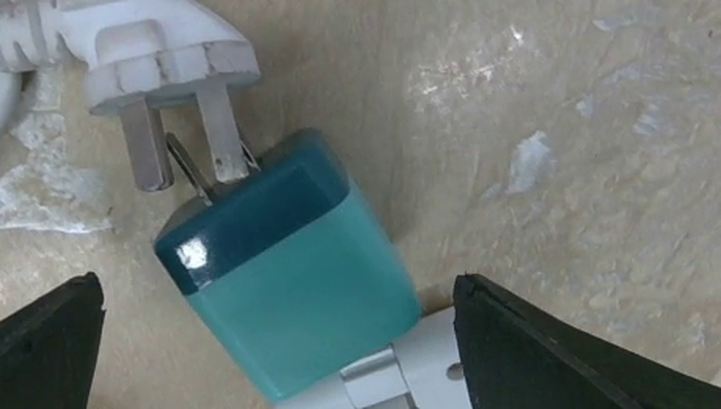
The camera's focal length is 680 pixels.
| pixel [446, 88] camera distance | 6.2 in. |
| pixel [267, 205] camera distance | 5.1 in. |
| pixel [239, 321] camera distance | 5.5 in. |
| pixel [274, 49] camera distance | 5.7 in. |
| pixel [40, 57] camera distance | 5.0 in. |
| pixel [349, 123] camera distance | 6.2 in. |
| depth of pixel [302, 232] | 5.3 in. |
